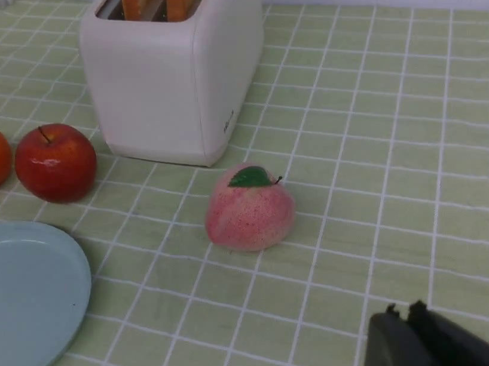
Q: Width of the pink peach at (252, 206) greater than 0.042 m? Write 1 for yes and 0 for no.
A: 1
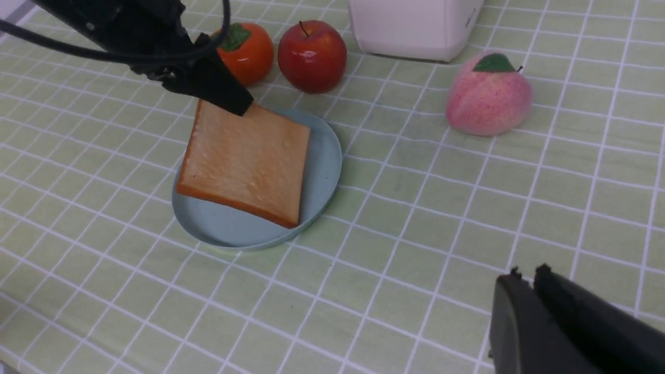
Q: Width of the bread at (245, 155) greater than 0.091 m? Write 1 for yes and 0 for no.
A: 1
